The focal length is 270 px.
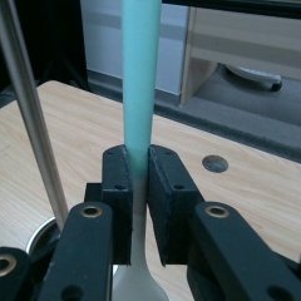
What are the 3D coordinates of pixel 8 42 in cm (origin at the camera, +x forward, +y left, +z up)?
(18.5, 10.3, 7.9)

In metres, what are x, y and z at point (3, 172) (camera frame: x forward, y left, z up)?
(0.512, 0.296, -0.044)

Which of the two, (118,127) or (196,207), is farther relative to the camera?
(118,127)

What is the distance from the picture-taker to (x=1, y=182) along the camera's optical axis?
494 mm

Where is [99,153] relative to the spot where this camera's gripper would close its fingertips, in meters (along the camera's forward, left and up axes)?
(0.451, 0.101, 0.002)

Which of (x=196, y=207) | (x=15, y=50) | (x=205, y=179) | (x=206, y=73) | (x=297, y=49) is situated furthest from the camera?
(x=206, y=73)

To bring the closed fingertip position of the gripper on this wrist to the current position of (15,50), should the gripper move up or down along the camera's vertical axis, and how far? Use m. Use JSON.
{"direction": "up", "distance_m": 0.083}

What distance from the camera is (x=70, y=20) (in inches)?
61.57

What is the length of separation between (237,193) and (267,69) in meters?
1.158

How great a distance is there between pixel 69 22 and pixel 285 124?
1.390 metres

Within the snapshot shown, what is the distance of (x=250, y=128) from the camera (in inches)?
64.19

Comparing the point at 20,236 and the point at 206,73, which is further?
the point at 206,73

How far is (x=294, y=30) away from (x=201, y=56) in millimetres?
447

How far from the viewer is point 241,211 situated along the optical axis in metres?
0.473

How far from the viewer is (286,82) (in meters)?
2.039

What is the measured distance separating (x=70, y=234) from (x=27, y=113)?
199 millimetres

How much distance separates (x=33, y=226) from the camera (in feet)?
1.405

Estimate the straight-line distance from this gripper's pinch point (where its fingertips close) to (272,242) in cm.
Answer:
39.4

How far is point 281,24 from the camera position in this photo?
131.3 cm

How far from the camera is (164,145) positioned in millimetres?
590

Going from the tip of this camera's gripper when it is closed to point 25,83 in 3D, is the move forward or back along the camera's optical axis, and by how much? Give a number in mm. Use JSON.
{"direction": "forward", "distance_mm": 97}

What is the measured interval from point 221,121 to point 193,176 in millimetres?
1219

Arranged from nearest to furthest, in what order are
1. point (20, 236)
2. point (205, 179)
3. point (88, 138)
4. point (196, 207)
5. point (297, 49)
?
point (196, 207) → point (20, 236) → point (205, 179) → point (88, 138) → point (297, 49)

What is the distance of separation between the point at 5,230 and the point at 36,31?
1777 millimetres

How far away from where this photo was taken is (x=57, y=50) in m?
1.639

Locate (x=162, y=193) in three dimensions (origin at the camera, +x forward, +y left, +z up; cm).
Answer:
(8.3, -0.3, -1.3)

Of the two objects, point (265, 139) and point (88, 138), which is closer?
point (88, 138)
